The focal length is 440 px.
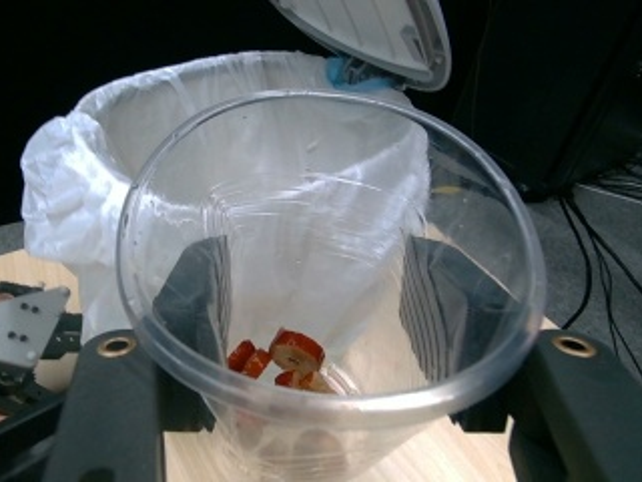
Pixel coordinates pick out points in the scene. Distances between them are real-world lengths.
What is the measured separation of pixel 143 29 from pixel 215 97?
0.817m

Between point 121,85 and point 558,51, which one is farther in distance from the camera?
point 558,51

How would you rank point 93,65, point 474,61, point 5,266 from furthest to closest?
point 474,61, point 93,65, point 5,266

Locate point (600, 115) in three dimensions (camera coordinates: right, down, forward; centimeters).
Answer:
(86.9, -39.2, 144.7)

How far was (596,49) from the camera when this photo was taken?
131.5 centimetres

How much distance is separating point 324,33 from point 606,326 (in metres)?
1.326

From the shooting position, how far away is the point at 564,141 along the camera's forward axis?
1539mm

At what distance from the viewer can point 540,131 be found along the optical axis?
1553 mm

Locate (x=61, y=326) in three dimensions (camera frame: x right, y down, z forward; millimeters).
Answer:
(-210, 69, 333)

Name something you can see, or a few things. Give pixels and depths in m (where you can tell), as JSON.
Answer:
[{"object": "clear plastic cup", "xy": [326, 292]}, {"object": "translucent plastic bag", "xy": [135, 117], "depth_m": 0.309}]

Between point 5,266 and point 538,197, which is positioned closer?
point 5,266

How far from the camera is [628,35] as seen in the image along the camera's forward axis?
1.272 m

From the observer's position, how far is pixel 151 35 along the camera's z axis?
100.3cm

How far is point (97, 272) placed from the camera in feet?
0.772

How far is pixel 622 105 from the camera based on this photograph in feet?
4.902

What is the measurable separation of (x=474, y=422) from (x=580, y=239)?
1719 mm

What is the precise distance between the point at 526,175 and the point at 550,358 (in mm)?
1783

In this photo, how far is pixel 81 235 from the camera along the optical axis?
0.213 m
